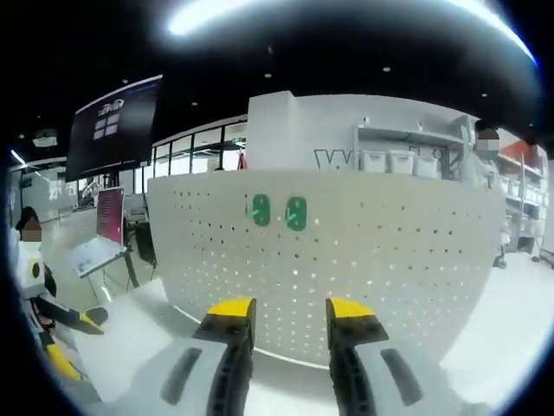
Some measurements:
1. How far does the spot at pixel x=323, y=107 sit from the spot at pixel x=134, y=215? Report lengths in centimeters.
Straight line: 414 cm.
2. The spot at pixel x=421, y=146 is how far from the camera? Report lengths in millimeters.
2023 mm.
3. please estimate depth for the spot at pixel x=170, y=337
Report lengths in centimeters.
Roughly 30 cm.
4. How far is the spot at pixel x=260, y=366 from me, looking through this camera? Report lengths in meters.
0.27 m, roughly.
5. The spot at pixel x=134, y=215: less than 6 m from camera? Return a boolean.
true
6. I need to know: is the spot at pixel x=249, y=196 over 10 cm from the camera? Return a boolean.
true
